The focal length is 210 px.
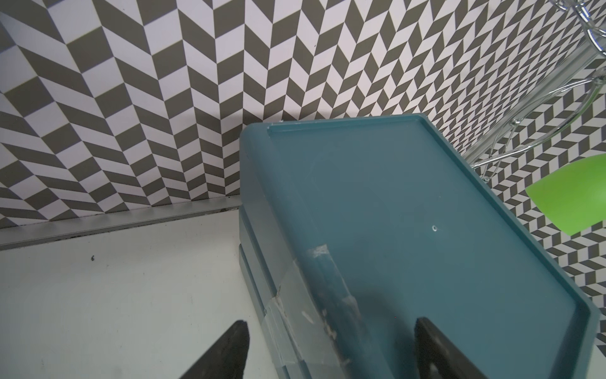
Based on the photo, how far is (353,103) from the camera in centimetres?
33.7

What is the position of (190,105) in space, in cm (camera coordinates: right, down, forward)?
(-14.0, -9.7, 23.7)

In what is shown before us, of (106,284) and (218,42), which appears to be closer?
(218,42)

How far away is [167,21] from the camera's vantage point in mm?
176

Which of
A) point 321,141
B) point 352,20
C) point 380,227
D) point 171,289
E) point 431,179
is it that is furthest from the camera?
point 171,289

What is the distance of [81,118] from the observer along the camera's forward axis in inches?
8.01

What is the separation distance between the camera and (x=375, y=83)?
1.060 feet

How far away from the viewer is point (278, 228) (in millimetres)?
110

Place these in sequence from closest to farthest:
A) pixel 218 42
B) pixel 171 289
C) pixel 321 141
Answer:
pixel 321 141 → pixel 218 42 → pixel 171 289

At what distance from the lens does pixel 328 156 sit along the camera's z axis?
143mm

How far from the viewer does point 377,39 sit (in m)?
0.267

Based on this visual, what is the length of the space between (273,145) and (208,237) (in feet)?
0.819

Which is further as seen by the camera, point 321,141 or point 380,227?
point 321,141

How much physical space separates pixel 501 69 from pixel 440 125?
13.3 centimetres

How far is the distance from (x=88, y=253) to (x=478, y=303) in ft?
1.335

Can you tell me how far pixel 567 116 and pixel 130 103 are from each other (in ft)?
2.868

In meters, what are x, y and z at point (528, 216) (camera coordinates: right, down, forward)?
(0.621, 0.048, 0.616)

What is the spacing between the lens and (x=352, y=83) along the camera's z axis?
12.01 inches

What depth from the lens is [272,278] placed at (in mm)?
158

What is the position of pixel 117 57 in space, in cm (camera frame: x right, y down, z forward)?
(-16.9, -11.2, 18.1)

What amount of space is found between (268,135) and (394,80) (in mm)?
288

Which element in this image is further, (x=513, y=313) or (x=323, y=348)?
(x=513, y=313)

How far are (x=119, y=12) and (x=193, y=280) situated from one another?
26.6 cm
